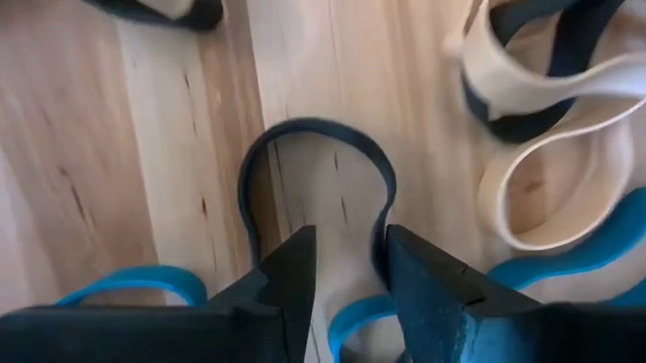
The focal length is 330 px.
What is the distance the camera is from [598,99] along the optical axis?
10.1 centimetres

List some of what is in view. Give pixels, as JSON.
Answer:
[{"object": "dark rubber band", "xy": [315, 125]}]

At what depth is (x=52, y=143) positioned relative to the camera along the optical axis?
0.11m

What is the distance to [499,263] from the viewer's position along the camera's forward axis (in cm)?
12.6

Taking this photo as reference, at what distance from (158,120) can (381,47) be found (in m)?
0.08

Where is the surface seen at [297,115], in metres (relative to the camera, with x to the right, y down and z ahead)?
(-0.010, -0.024, 0.115)

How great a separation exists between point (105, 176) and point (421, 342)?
11.1cm

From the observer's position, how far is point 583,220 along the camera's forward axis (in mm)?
112

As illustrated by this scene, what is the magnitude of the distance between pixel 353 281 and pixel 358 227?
2.1cm

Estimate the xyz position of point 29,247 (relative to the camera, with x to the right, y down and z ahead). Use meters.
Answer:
(-0.101, 0.022, 0.110)

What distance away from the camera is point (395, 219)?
12.1 cm

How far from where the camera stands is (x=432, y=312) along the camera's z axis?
72 mm

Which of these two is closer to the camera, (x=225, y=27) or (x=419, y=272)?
(x=419, y=272)

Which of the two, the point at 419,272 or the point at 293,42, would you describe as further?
the point at 293,42

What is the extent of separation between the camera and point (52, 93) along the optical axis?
10.7 cm

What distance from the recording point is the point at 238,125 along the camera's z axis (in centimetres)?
11.4

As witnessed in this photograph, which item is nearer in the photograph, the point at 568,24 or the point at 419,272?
the point at 419,272

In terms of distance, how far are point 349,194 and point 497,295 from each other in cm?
6.5
